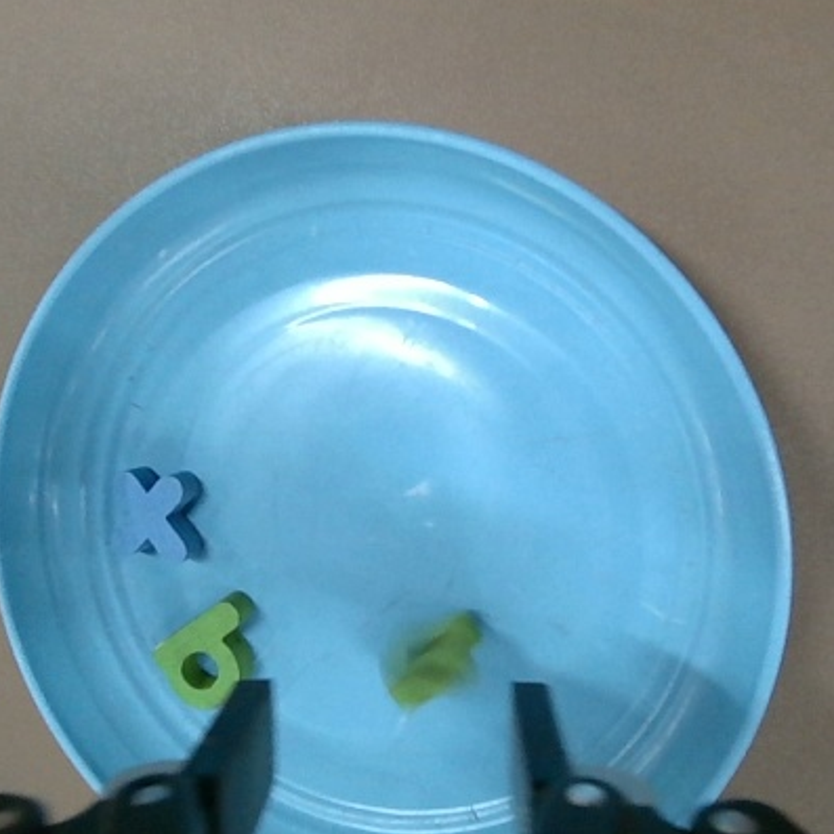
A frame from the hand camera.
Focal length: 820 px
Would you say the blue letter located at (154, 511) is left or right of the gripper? Left.
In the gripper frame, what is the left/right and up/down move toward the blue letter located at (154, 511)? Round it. 7 centimetres to the left, 4 centimetres up.
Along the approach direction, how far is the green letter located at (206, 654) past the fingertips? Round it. 6 centimetres.
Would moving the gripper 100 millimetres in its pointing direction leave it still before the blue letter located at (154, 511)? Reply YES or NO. NO.
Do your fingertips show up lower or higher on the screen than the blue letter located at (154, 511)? Lower.
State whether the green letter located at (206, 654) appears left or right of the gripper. Left.
